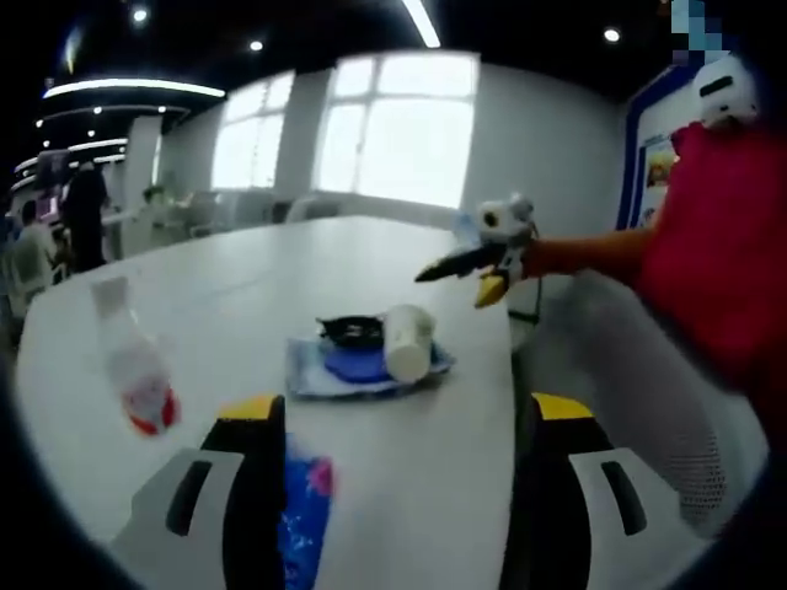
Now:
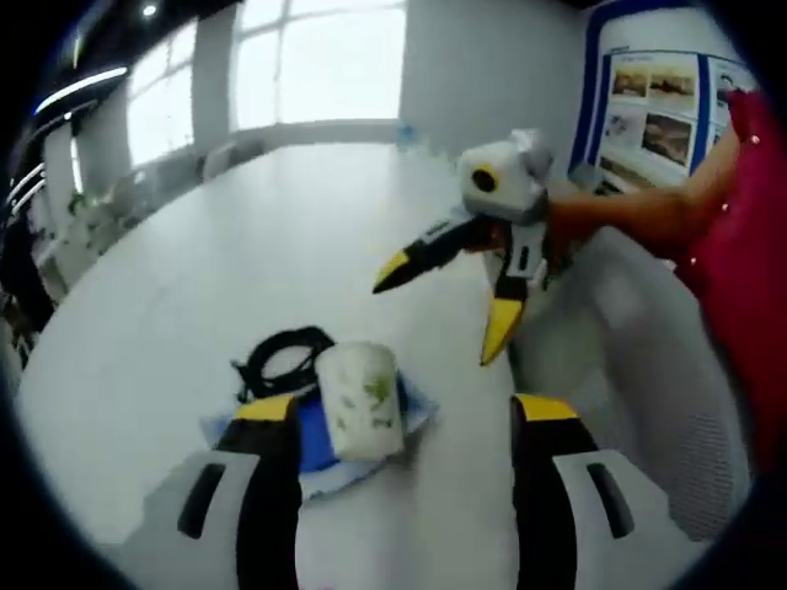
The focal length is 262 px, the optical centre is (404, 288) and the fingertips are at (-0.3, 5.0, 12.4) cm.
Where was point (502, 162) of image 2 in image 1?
[500, 208]
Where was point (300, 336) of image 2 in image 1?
[367, 320]
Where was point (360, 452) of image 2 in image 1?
[403, 357]
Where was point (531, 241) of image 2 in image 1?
[514, 254]
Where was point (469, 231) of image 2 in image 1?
[481, 255]
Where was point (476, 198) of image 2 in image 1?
[485, 231]
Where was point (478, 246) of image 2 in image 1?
[486, 264]
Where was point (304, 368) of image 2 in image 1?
[366, 336]
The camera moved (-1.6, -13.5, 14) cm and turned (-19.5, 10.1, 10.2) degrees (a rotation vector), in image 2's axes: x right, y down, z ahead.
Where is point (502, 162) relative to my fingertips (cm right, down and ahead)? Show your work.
Same point in image 1: (500, 208)
Lens distortion: too large to triangulate
Estimated depth ≈ 18.4 cm
Right of the camera ≈ 8.0 cm
Down from the camera ≈ -10.2 cm
Offset = (right, down, depth) - fingertips = (8.0, -10.2, 18.4) - (-0.3, 5.0, 12.4) = (8.3, -15.2, 6.0) cm
Between the fingers? no
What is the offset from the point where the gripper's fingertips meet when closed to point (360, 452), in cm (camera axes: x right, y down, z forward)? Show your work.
Same point in image 1: (403, 357)
Lens distortion: too large to triangulate
Estimated depth ≈ 15.5 cm
Right of the camera ≈ -3.0 cm
Down from the camera ≈ 11.5 cm
Offset = (right, down, depth) - fingertips = (-3.0, 11.5, 15.5) - (-0.3, 5.0, 12.4) = (-2.7, 6.5, 3.1) cm
Between the fingers? no
